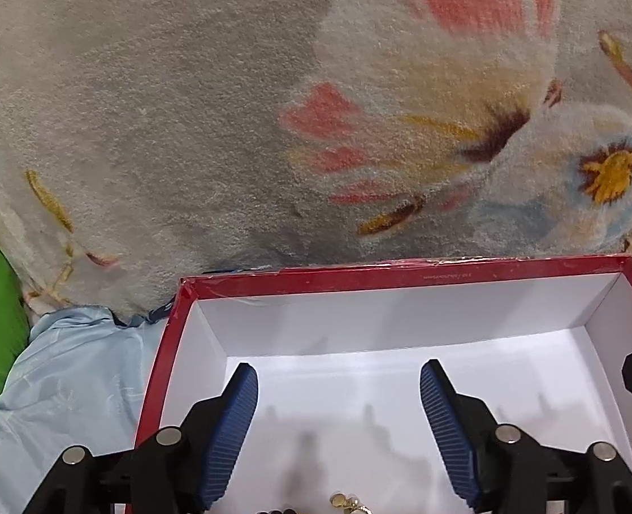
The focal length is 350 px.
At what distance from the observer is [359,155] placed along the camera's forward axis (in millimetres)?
219

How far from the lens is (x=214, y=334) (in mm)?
237

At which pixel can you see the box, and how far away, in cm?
(450, 268), 19.5 cm

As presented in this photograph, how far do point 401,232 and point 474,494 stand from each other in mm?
227

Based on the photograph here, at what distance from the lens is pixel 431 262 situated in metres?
0.194

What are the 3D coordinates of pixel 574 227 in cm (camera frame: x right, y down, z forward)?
(23.1, -3.0, 25.0)

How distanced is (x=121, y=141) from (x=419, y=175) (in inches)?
8.29

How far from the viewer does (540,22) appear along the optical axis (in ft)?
0.454

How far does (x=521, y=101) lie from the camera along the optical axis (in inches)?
7.15

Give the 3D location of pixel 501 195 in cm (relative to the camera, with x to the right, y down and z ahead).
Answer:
(14.4, -5.0, 24.3)

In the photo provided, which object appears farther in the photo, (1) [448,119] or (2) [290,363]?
(2) [290,363]

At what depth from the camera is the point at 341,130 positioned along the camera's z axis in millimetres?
207

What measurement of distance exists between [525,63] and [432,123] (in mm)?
75

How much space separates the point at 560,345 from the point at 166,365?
0.294m

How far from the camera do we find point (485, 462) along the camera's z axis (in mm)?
65

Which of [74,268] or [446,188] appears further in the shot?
[74,268]

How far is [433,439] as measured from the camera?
19.9 cm

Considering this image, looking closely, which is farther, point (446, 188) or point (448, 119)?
point (446, 188)
